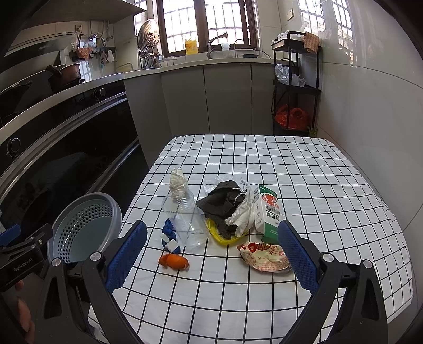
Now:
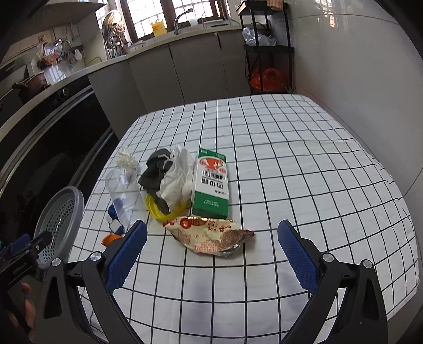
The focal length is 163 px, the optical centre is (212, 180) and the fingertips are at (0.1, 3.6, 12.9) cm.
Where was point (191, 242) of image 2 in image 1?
[256, 263]
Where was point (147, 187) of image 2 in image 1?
[209, 212]
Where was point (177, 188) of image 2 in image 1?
[247, 218]
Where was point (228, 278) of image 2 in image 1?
[283, 291]
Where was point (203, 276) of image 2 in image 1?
[265, 291]
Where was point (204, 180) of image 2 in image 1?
[268, 213]
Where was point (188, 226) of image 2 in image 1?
[254, 250]
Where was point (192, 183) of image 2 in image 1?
[256, 215]
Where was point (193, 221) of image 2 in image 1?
[258, 246]
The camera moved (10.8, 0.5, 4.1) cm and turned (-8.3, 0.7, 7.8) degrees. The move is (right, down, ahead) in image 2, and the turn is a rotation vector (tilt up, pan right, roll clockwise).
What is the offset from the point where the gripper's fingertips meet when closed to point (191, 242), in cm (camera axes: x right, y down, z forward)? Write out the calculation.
In image 1: (256, 263)
Lens distortion: too large to triangulate
Estimated depth ≈ 20.3 cm
Right of the camera ≈ -2.8 cm
Down from the camera ≈ 8.2 cm
From the fingertips = (right, down, depth) - fingertips = (-2.8, 8.2, 20.3) - (0.1, 3.6, 12.9) = (-2.9, 4.6, 7.4) cm
Between the fingers? no
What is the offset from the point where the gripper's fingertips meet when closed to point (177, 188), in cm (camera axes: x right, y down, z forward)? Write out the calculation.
In image 1: (247, 218)
Lens distortion: small
Without the rotation = (247, 218) rotated by (8.3, -0.7, -7.8) degrees = (247, 189)
Shift in x = 247 - 177 = 70 px
Pixels from centre = 247 - 212 = 35 px
Depth = (focal length * move right - pixels from centre * move ahead) / shift = (163 * 10.8 - 35 * 4.1) / 70 = (1760.4 - 143.5) / 70 = 1616.9 / 70 = 23.1 cm
Right of the camera = (x - centre x) * depth / focal length = (177 - 212) * 23.1 / 163 = -5.0 cm
Down from the camera = (y - centre y) * depth / focal length = (188 - 180) * 23.1 / 163 = 1.1 cm
From the fingertips = (right, down, depth) - fingertips = (-5.0, 1.1, 23.1) - (0.1, 3.6, 12.9) = (-5.1, -2.5, 10.2) cm
Between the fingers? no
